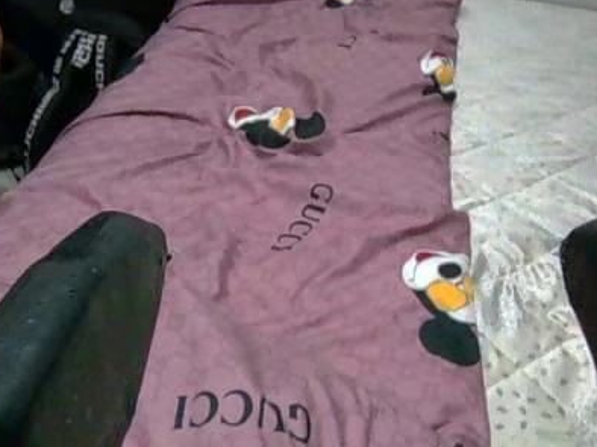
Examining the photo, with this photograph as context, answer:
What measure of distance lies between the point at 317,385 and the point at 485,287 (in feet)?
0.85

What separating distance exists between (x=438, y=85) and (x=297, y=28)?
10.34 inches

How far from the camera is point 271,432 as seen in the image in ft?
1.25

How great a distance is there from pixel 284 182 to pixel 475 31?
0.68m

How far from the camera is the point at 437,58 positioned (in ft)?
3.08

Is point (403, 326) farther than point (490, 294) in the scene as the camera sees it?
No

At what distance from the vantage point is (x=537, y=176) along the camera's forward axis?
778 mm

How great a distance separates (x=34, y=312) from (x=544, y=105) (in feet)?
3.22

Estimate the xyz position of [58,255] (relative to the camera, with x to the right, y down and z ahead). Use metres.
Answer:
(-0.030, 0.004, 0.079)

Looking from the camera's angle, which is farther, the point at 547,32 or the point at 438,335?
the point at 547,32

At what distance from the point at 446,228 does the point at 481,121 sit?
0.983 ft

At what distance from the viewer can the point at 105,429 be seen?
7.9 cm

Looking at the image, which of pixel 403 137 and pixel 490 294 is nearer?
pixel 490 294

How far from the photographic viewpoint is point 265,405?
15.48 inches

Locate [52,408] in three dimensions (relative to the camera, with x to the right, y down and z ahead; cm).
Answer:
(-2.5, 1.8, 6.4)

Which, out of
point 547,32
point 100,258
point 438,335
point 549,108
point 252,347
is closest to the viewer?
point 100,258

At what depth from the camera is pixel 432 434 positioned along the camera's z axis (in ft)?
1.45

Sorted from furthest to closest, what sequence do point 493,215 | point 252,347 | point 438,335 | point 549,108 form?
1. point 549,108
2. point 493,215
3. point 438,335
4. point 252,347

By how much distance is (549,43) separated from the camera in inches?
45.11

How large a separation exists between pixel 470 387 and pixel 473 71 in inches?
25.85

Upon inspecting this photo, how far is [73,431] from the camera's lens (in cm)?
6.9

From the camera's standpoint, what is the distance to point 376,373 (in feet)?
1.61

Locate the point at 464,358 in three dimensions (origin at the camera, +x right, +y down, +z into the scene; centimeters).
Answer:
(14.1, 11.4, 52.2)
